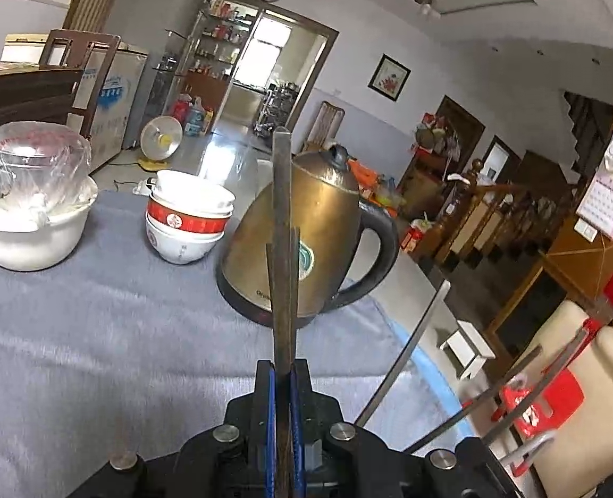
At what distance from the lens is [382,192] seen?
13.872 ft

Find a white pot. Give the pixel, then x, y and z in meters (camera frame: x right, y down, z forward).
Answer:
[29,234], at (-0.281, -0.024, 0.246)

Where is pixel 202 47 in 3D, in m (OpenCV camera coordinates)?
(-1.274, -2.714, 3.564)

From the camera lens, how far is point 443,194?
174.44 inches

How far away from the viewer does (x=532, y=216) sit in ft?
9.757

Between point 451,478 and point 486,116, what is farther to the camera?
point 486,116

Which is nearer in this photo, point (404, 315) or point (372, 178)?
point (404, 315)

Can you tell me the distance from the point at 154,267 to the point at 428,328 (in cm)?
197.2

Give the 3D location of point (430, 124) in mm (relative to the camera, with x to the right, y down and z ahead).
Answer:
(1903, -1913, 4473)

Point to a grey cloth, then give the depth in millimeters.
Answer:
[37, 346], 219 millimeters

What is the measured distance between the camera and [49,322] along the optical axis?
248 millimetres

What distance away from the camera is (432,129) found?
4.499 m

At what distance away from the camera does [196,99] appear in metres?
3.599

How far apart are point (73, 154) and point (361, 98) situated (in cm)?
451.0

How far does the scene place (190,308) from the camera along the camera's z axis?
0.370 meters

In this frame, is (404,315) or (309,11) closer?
(404,315)

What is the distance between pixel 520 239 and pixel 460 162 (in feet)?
7.287

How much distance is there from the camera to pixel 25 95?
0.395m

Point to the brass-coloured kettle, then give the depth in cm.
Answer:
(320, 234), 37.2 cm
